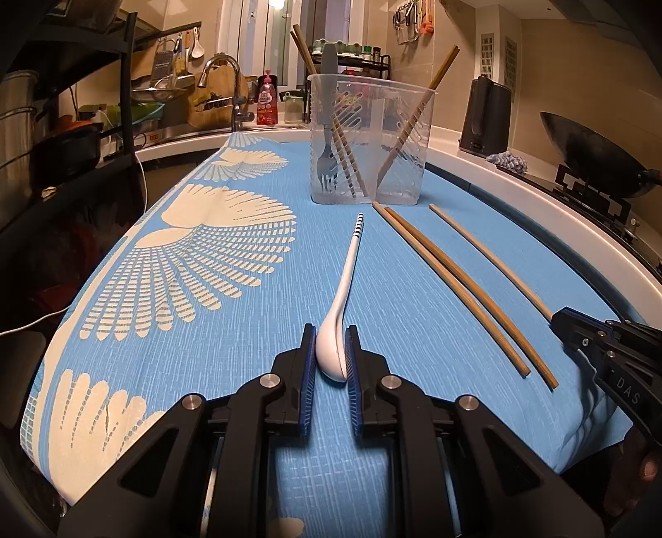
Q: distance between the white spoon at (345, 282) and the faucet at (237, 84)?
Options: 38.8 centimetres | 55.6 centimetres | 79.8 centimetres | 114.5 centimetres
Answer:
114.5 centimetres
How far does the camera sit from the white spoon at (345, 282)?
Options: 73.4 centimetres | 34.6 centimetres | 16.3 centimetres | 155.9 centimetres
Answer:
16.3 centimetres
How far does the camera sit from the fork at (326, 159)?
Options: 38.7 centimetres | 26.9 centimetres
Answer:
26.9 centimetres
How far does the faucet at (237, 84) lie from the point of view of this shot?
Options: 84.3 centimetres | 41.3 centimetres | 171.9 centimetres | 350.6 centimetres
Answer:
84.3 centimetres
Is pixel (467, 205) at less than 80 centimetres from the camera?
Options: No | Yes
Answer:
Yes
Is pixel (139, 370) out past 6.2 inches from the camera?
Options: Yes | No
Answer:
No
